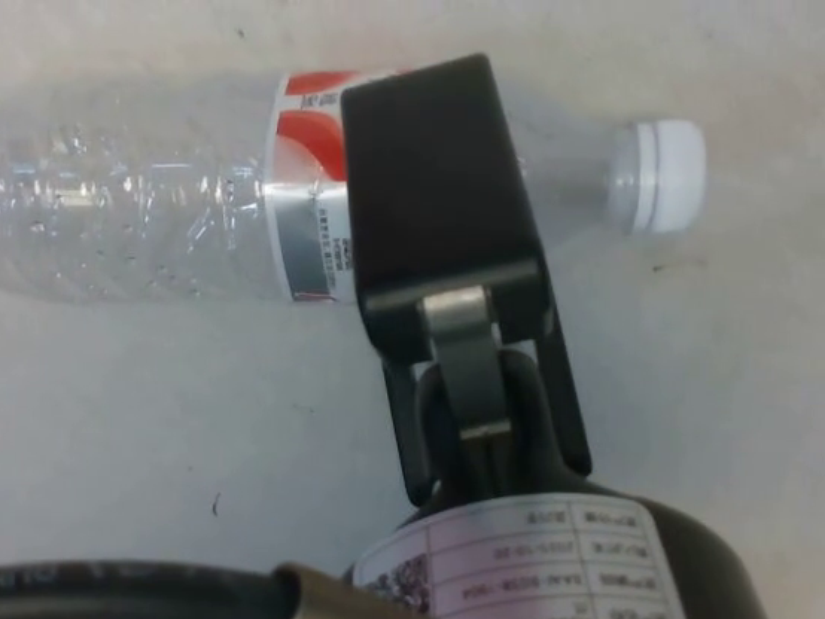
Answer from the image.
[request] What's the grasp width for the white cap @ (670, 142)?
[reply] 1.8 cm.
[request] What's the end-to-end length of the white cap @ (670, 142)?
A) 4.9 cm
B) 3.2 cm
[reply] B)
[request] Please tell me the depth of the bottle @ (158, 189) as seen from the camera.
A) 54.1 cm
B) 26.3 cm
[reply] B)
